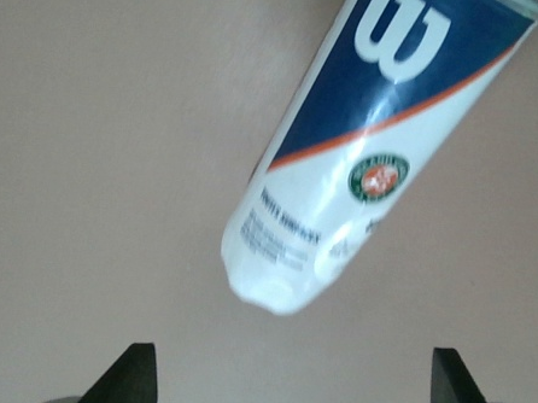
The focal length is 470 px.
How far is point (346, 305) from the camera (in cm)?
36.8
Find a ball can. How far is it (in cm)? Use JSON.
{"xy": [375, 126], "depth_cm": 20.0}
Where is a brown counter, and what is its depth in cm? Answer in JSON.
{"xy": [80, 120], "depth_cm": 29.5}
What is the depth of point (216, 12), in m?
0.249
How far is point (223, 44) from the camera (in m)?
0.258
